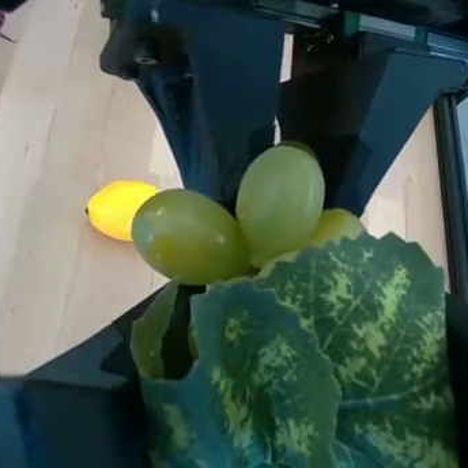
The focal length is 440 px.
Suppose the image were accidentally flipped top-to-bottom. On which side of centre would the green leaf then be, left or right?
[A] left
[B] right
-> [B]
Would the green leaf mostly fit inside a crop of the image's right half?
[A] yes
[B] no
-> [A]
